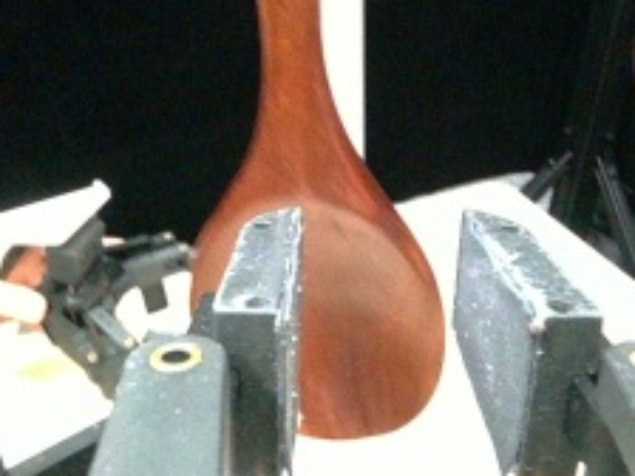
* **spoon bowl position in the image:** (x=358, y=298)
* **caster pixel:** No caster in view
